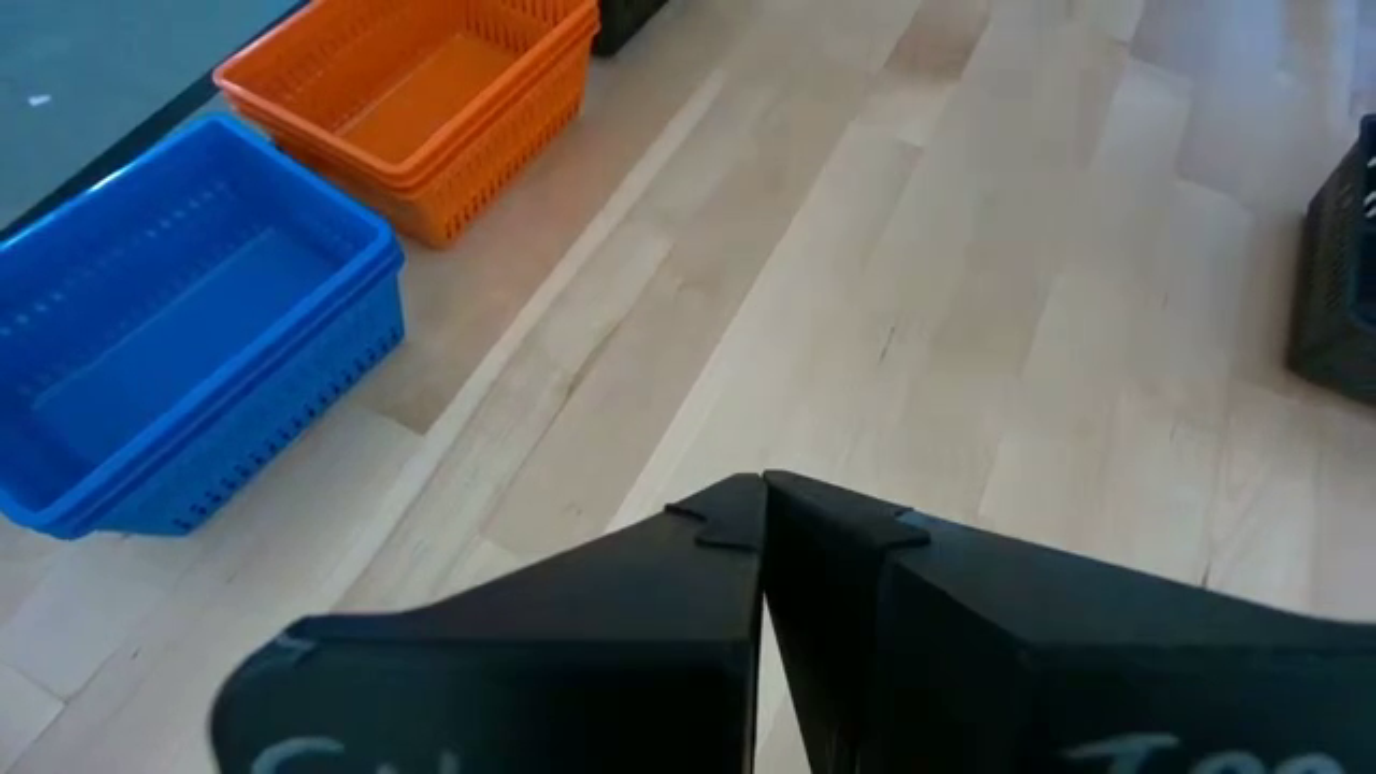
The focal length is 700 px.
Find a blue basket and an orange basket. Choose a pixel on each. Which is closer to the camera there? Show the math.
Blue basket: at (203, 299), depth ~ 34.5 cm
Orange basket: at (413, 93), depth ~ 42.6 cm
Depths: 34.5 < 42.6
Closer to the camera: blue basket
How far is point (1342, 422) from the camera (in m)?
0.35
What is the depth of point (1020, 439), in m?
0.34
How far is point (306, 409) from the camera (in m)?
0.31
